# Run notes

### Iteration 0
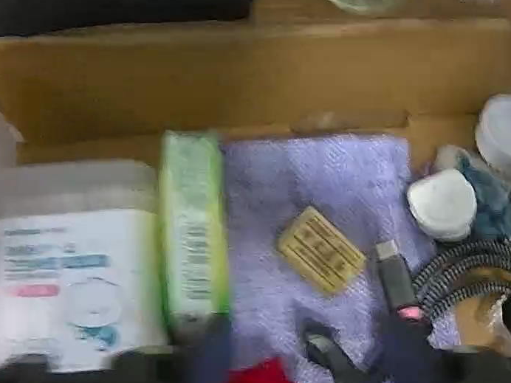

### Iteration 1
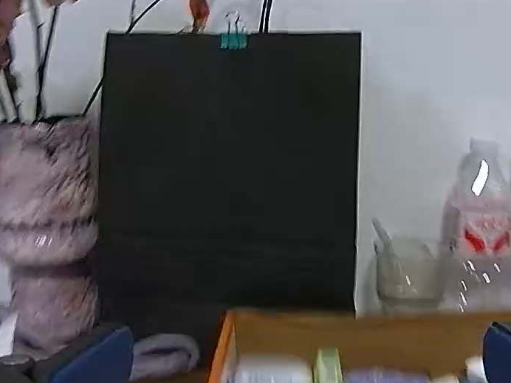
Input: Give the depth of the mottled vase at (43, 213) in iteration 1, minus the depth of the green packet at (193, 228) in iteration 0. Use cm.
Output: 33.4 centimeters
